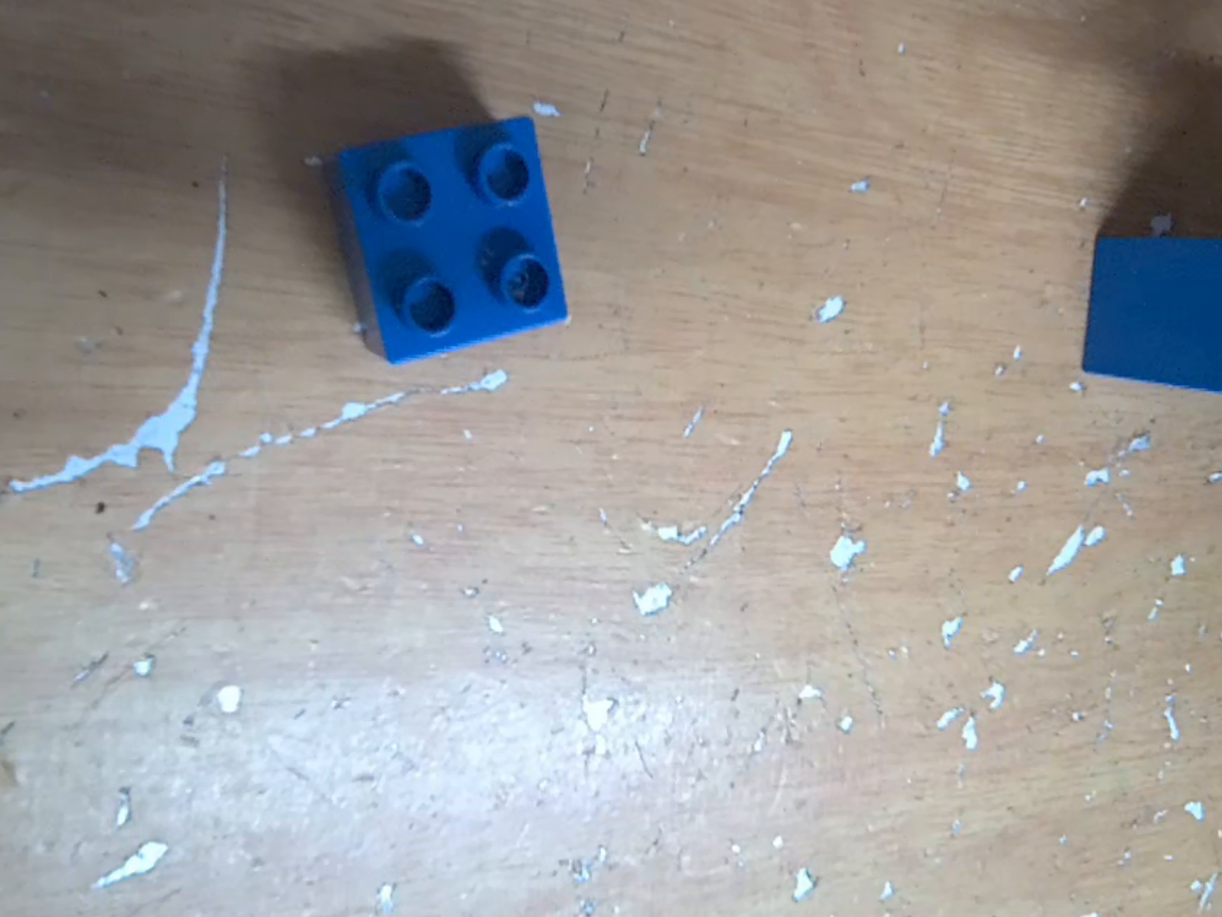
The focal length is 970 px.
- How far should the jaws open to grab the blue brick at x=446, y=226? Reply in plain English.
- About 34 millimeters across.
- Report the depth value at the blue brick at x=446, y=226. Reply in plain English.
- About 155 millimeters from the camera.
